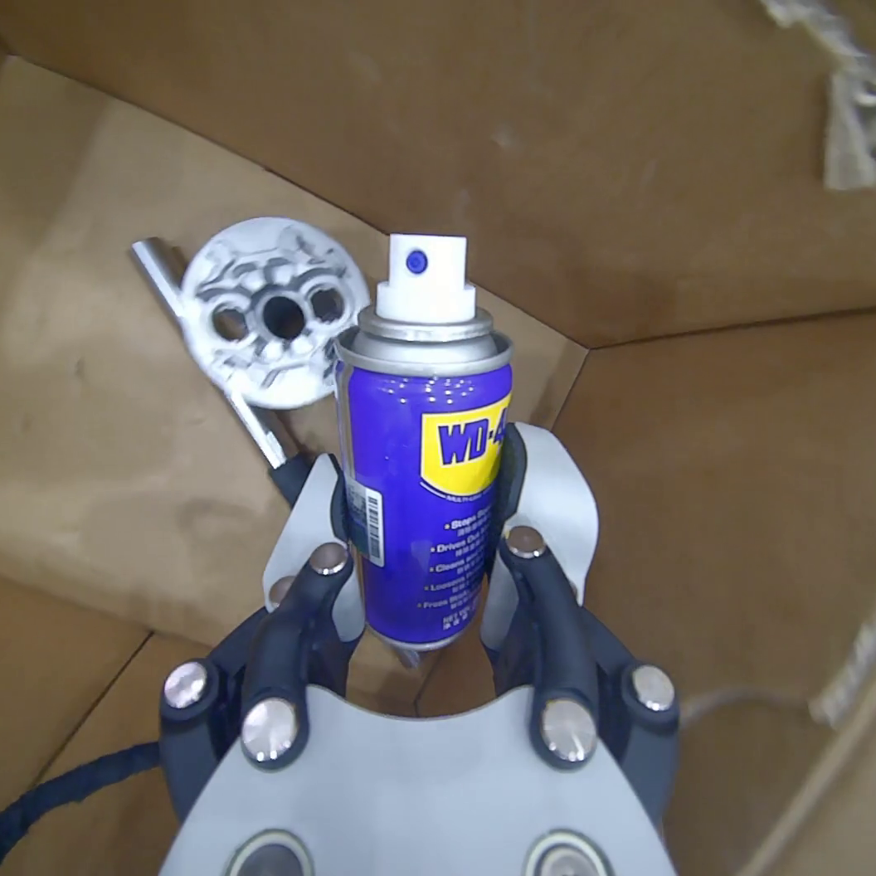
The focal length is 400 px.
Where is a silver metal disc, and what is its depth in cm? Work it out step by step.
Position in the image: (270, 312)
Edges: (234, 391), (303, 222)
Apparent size = √((303 − 234)² + (391 − 222)²) = 183 px
Actual size ≈ 6.2 cm
Depth = focal length × actual size / apparent size = 400 × 6.2 / 183 = 13.6 cm
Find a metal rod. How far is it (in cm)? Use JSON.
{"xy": [157, 272], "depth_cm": 15.2}
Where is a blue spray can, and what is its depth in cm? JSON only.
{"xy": [424, 416], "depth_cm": 8.6}
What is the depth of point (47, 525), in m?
0.176
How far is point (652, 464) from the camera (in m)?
0.136
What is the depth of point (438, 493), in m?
0.095
